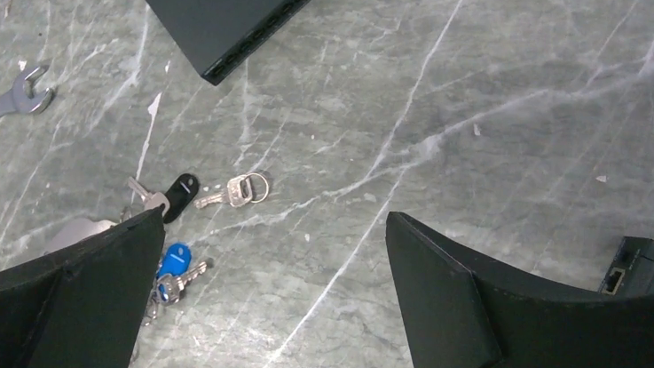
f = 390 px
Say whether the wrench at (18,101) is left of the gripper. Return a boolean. true
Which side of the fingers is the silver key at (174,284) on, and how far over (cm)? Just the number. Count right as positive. -8.8
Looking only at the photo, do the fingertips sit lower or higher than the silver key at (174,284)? higher
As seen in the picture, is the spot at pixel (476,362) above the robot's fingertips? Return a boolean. false
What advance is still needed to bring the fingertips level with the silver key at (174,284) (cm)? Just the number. 4.9
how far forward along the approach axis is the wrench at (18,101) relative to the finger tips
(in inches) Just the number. 8.6
